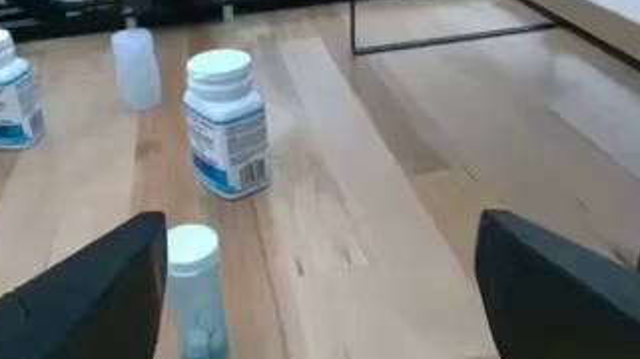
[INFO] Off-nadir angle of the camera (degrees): 57
